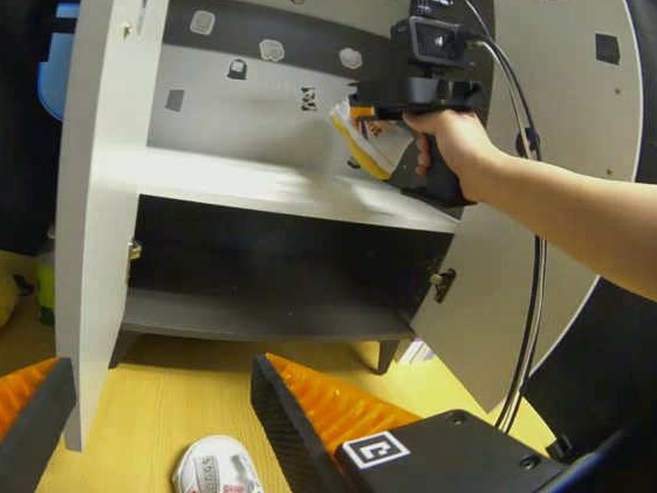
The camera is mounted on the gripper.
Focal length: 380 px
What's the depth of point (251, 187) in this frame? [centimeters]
46.2 cm
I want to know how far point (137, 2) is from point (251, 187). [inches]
12.9 in
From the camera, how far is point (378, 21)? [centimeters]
66.4 cm
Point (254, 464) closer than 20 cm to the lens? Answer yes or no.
no
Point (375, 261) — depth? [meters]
0.754 m
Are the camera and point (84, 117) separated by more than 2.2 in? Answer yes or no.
yes
